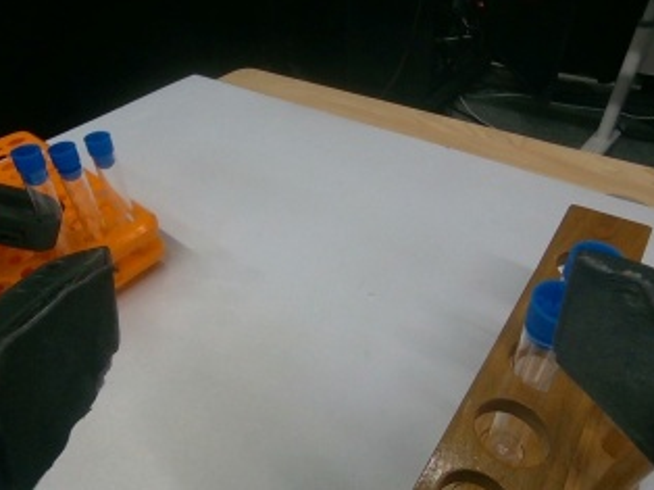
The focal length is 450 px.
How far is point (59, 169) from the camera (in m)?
0.266
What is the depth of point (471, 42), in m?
1.800
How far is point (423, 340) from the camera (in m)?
0.275
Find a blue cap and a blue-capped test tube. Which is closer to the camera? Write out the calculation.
Blue cap: at (544, 303), depth ≈ 13.5 cm
Blue-capped test tube: at (63, 151), depth ≈ 26.4 cm
Comparison: 13.5 < 26.4
Closer: blue cap
